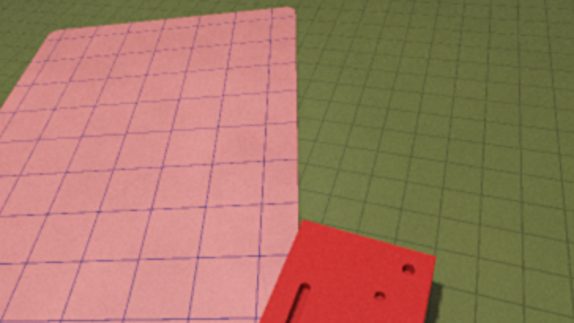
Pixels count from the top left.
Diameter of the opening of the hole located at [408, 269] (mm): 5
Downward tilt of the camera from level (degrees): 48
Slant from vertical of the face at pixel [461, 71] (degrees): 90
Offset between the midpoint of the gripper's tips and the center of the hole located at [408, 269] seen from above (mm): 69
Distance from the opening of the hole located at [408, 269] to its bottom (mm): 6
